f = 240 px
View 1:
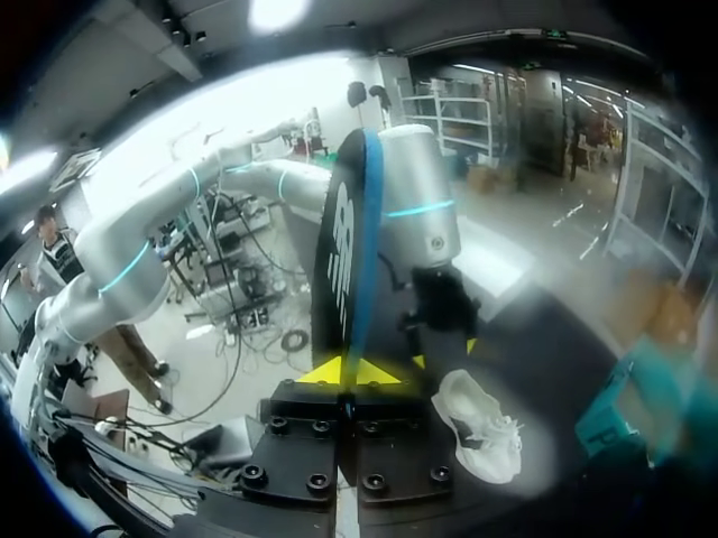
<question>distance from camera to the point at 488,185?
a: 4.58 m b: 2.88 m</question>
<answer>b</answer>
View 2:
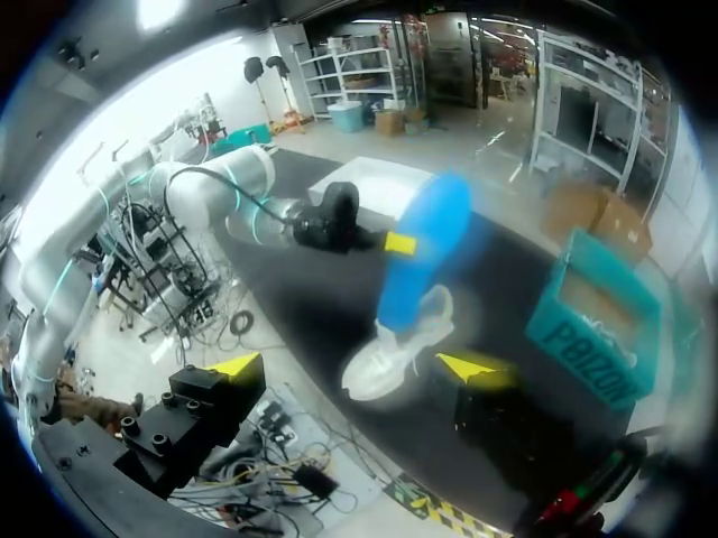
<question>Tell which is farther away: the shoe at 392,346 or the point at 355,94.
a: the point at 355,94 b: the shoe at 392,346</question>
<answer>a</answer>
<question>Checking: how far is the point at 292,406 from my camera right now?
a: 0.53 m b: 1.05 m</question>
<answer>b</answer>
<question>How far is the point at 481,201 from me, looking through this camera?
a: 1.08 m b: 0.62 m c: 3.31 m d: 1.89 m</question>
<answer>d</answer>
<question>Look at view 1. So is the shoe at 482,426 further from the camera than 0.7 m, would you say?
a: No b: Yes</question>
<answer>a</answer>
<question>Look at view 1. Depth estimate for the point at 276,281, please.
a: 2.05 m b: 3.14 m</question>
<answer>a</answer>
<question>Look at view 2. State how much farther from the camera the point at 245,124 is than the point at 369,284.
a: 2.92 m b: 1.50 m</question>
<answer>a</answer>
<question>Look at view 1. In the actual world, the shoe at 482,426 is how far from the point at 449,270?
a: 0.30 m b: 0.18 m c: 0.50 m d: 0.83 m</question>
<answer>a</answer>
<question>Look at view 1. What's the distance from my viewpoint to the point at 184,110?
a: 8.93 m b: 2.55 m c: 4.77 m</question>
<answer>b</answer>
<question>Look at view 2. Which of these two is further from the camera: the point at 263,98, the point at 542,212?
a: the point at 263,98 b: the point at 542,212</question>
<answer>a</answer>
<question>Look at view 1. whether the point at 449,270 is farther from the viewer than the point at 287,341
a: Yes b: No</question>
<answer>b</answer>
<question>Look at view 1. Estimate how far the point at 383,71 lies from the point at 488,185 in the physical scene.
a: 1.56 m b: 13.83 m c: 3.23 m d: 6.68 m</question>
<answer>c</answer>
